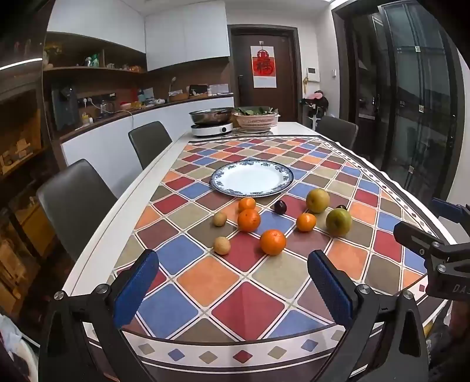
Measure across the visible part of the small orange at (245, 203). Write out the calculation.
Real size ≈ 3.5 cm
Edges: (238, 206), (255, 201)
Apparent size = sqrt((255 - 238)^2 + (206 - 201)^2) = 18 px
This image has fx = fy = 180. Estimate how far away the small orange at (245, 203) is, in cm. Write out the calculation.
Distance from the camera = focal length * real size / apparent size = 180 * 3.5 / 18 = 35.0 cm
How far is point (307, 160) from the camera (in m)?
0.584
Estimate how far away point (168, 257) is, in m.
0.275
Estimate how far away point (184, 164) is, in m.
0.632
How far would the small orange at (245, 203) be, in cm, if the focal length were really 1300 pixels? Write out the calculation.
Distance from the camera = focal length * real size / apparent size = 1300 * 3.5 / 18 = 252.8 cm
